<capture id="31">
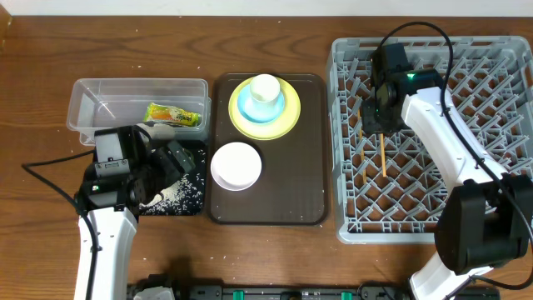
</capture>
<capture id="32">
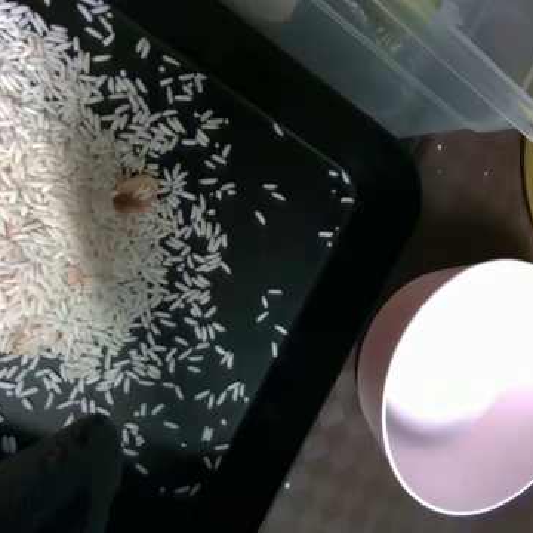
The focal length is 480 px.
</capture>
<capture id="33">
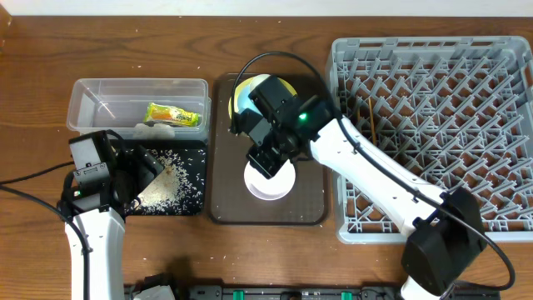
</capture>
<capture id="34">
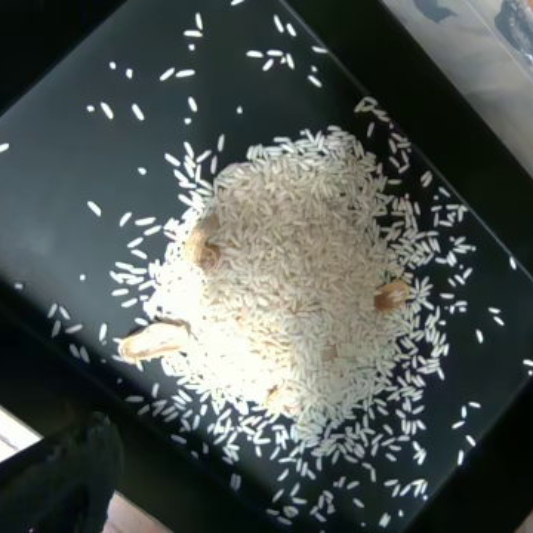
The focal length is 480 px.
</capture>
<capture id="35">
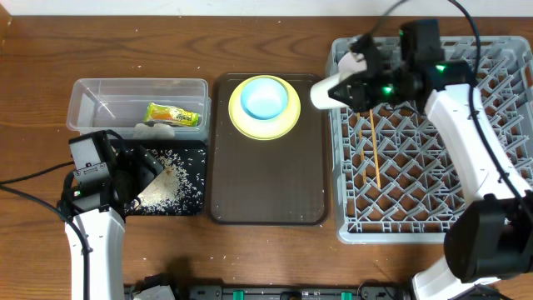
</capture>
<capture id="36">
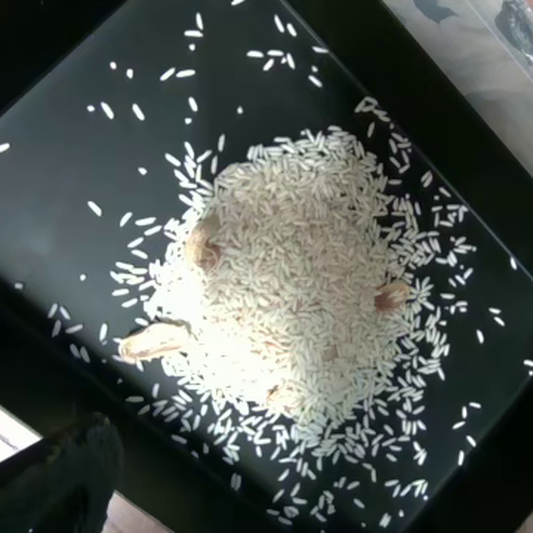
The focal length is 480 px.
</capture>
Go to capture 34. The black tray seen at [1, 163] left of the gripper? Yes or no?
Yes.
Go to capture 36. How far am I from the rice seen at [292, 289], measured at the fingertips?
11.3 centimetres.
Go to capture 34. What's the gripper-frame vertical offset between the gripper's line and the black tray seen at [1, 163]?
Up: 2.8 centimetres.
